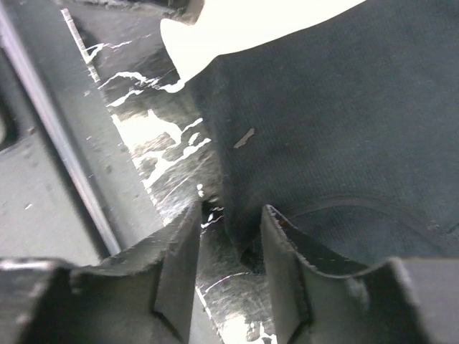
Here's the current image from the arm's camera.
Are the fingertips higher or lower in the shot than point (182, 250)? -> In the shot, the fingertips appear higher than point (182, 250).
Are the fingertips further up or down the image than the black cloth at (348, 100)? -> The fingertips are further down in the image.
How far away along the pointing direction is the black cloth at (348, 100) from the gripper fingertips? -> That'd be 4.3 cm.
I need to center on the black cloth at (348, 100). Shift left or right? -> Hmm, right.
